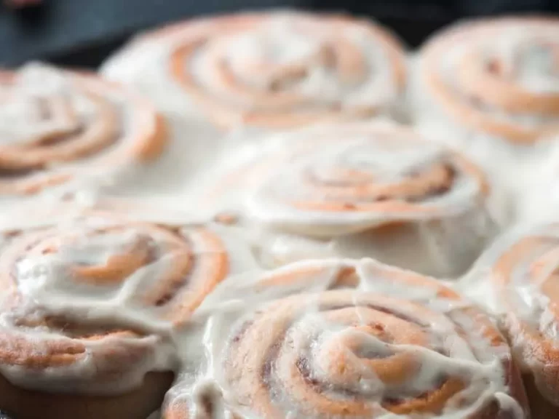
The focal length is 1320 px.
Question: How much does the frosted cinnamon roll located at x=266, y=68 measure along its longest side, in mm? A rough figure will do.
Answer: 85 millimetres

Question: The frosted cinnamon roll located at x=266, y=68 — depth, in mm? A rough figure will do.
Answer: 367 millimetres

